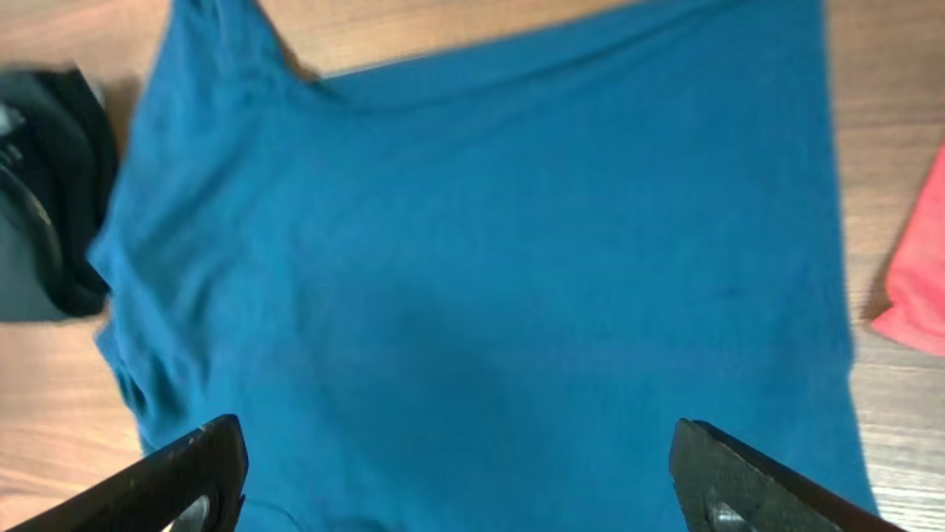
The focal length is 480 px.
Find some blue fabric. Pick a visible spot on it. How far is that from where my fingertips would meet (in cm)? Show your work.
Where the fingertips would meet: at (467, 440), depth ~ 9.5 cm
Blue fabric: at (467, 259), depth ~ 42.9 cm
Ahead = object depth - fingertip depth = 42.9 - 9.5 = 33.4 cm
Right of the fingertips ~ 0.0 cm
Down from the fingertips ~ -3.9 cm
Straight-line distance = sqrt(ahead**2 + right**2 + down**2) = sqrt(33.4**2 + 0.0**2 + (-3.9)**2) = 33.6 cm
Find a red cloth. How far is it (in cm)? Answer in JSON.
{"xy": [910, 322], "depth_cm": 33.3}
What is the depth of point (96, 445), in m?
0.56
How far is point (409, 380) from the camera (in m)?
0.45
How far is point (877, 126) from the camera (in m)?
0.34
